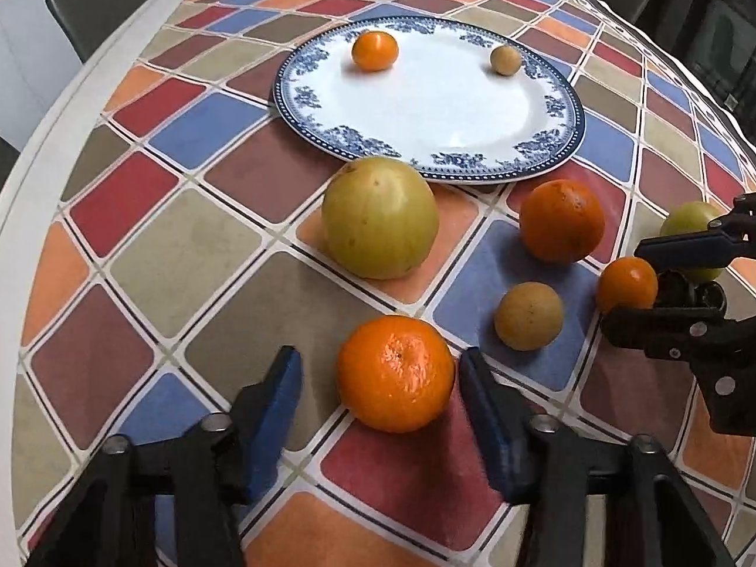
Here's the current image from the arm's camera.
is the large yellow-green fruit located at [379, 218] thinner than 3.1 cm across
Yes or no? no
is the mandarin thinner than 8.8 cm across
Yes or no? yes
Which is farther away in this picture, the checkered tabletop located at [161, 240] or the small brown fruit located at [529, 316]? The checkered tabletop is deeper.
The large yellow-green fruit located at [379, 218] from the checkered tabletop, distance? It's about 12.2 cm.
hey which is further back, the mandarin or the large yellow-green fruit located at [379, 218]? The large yellow-green fruit is further away.
